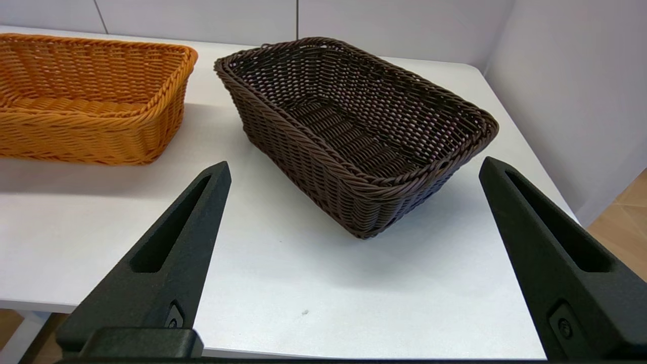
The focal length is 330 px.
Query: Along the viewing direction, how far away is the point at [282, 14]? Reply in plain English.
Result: The z-distance from the camera to the point at [282, 14] is 708 mm.
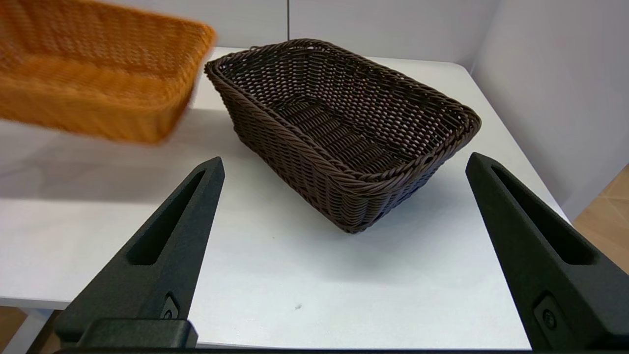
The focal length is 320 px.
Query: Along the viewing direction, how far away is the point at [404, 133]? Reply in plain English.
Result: The z-distance from the camera to the point at [404, 133] is 447 mm.
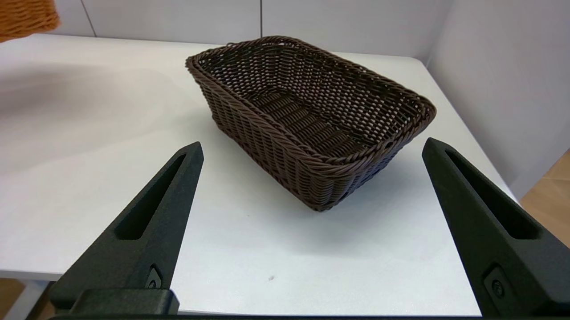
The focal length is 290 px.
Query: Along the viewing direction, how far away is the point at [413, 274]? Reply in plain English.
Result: The z-distance from the camera to the point at [413, 274] is 309 mm.
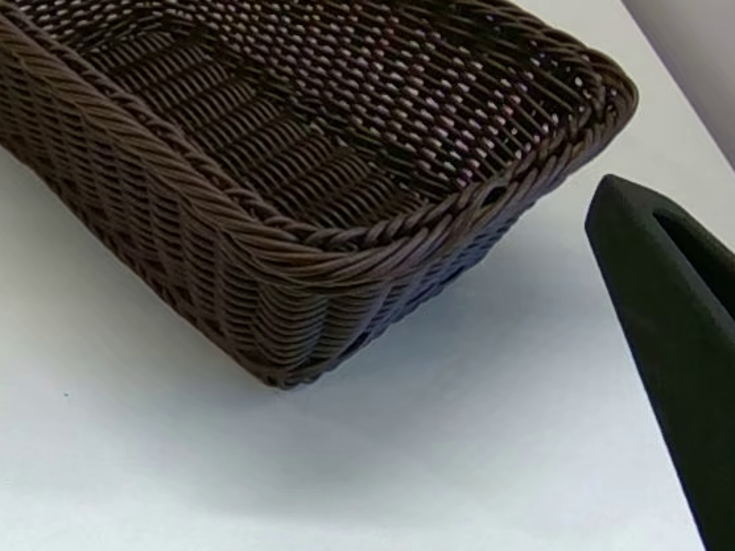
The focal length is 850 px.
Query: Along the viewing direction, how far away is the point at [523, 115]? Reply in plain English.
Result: The z-distance from the camera to the point at [523, 115] is 432 mm.
